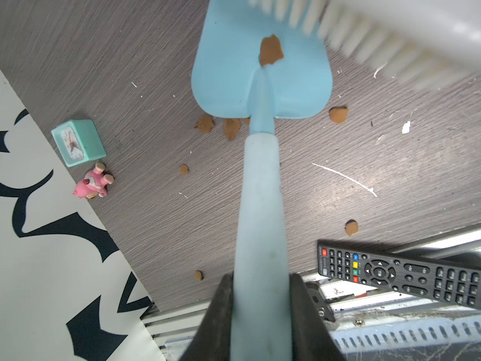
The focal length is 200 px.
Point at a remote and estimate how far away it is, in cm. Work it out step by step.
Location: (445, 281)
Endpoints: (408, 294), (414, 257)
Apparent size = sqrt((414 - 408)**2 + (294 - 257)**2) = 37 px
Physical size ~ 4.1 cm
Distance = focal length * physical size / apparent size = 200 * 4.1 / 37 = 22.2 cm
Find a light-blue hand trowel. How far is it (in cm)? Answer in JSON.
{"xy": [231, 62], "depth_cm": 11.8}
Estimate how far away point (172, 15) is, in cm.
23.7
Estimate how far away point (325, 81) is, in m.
0.119
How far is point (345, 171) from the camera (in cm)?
22.7
